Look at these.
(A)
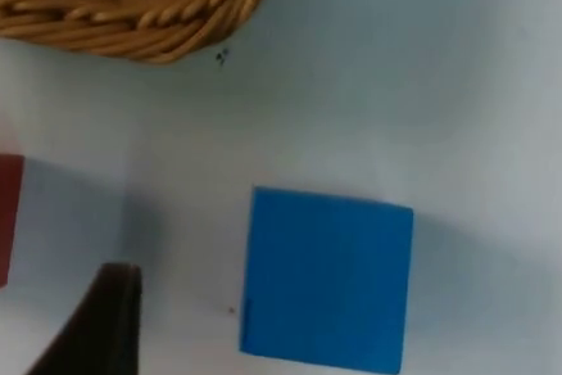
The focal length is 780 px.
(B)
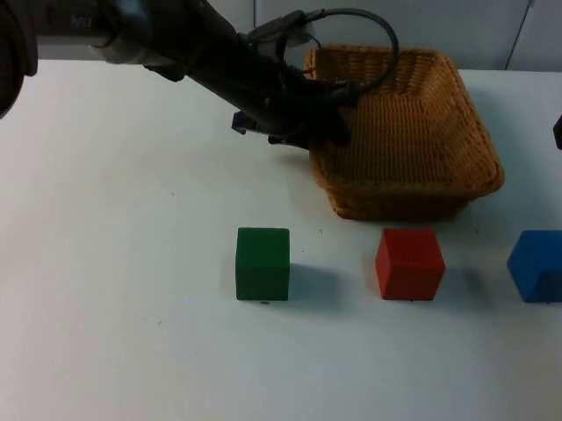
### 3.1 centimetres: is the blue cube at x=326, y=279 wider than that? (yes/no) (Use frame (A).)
Yes

